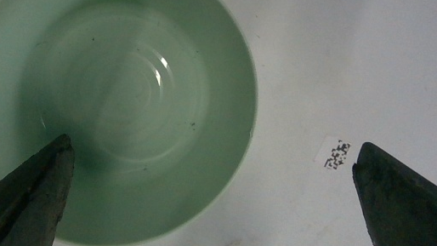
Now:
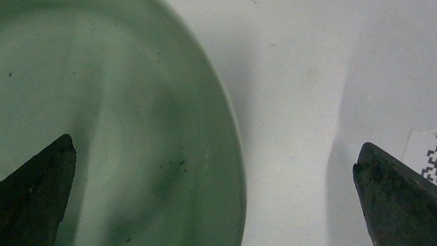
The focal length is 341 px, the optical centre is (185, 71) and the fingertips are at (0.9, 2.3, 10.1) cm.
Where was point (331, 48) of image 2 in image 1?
[294, 74]
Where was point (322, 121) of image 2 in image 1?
[281, 119]
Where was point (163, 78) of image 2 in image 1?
[195, 68]
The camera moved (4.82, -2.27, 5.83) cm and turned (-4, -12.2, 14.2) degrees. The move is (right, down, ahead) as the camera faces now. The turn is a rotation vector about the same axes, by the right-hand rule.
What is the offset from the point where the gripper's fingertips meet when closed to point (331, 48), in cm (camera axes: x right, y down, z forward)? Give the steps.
Match in image 1: (294, 74)
Lens distortion: small
Corrected for the turn = (294, 74) rotated by (4, 12.2, -14.2) degrees = (375, 10)
Shift in x = 375 - 331 = 44 px
Pixels from centre = 375 - 185 = 190 px
Depth = (focal length * move right - pixels from centre * move ahead) / shift = (341 * 4.82 - 190 * 5.83) / 44 = (1643.62 - 1107.7) / 44 = 535.92 / 44 = 12.2 cm
Right of the camera = (x - centre x) * depth / focal length = (331 - 185) * 12.2 / 341 = 5.2 cm
Down from the camera = (y - centre y) * depth / focal length = (48 - 71) * 12.2 / 341 = -0.8 cm
From the fingertips = (right, down, depth) - fingertips = (5.2, -0.8, 12.2) - (0.9, 2.3, 10.1) = (4.3, -3.1, 2.1) cm
Would closing now pinch that exact spot? no
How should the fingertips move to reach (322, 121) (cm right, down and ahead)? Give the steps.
Match in image 1: (281, 119)
Lens distortion: small
Corrected for the turn = (281, 119) rotated by (4, 12.2, -14.2) degrees = (371, 62)
Shift in y = 62 - 121 = -59 px
Pixels from centre = 62 - 71 = -9 px
Depth = (focal length * move down - pixels from centre * move ahead) / shift = (341 * (-2.27) - (-9) * 5.83) / (-59) = (-774.07 - (-52.47)) / (-59) = -721.6 / (-59) = 12.2 cm
Right of the camera = (x - centre x) * depth / focal length = (322 - 185) * 12.2 / 341 = 4.9 cm
Down from the camera = (y - centre y) * depth / focal length = (121 - 71) * 12.2 / 341 = 1.8 cm
From the fingertips = (right, down, depth) - fingertips = (4.9, 1.8, 12.2) - (0.9, 2.3, 10.1) = (4.0, -0.5, 2.1) cm
Would closing now pinch that exact spot? no
